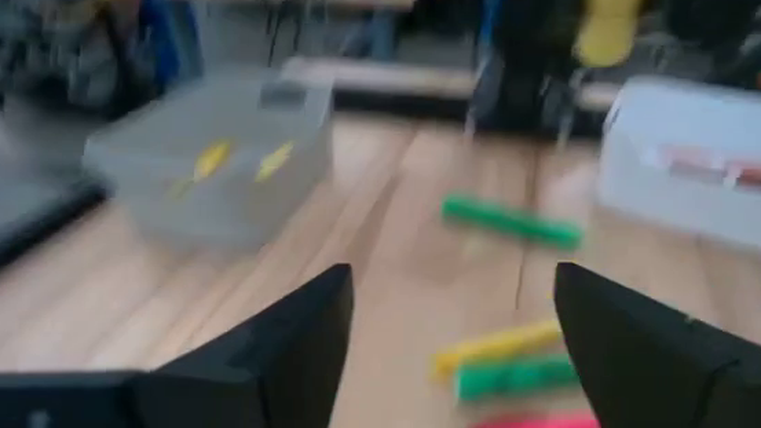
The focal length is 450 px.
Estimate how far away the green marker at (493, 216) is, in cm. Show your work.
Real size ≈ 11.8 cm
Opposite edges: (443, 203), (580, 239)
Size in the image = √((580 - 443)² + (239 - 203)²) = 142 px
Depth = focal length × real size / size in the image = 450 × 11.8 / 142 = 37.4 cm
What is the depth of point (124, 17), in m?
2.644
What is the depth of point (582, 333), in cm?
9.2
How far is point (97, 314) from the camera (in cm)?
31.1
